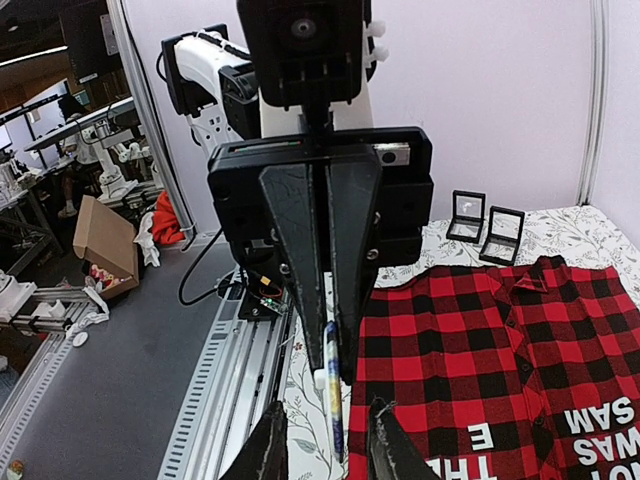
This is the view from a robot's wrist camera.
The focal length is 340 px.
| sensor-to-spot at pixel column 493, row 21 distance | 0.520 m |
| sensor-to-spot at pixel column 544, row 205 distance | 0.734 m |
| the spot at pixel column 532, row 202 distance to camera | 0.733 m |
